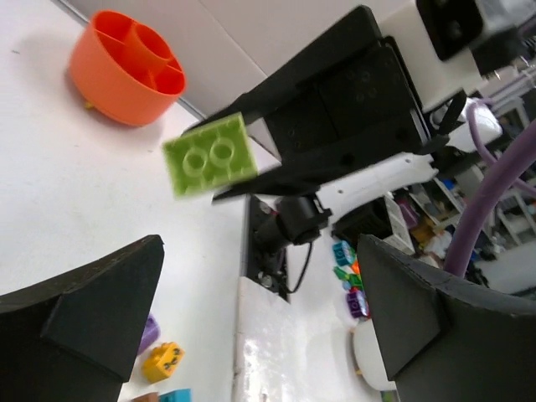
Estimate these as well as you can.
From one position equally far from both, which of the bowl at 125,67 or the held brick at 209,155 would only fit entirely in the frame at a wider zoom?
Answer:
the bowl
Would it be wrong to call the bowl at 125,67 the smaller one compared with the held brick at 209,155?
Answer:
yes
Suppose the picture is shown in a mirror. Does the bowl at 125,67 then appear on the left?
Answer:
no
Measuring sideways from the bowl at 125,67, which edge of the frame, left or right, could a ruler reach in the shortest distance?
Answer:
left
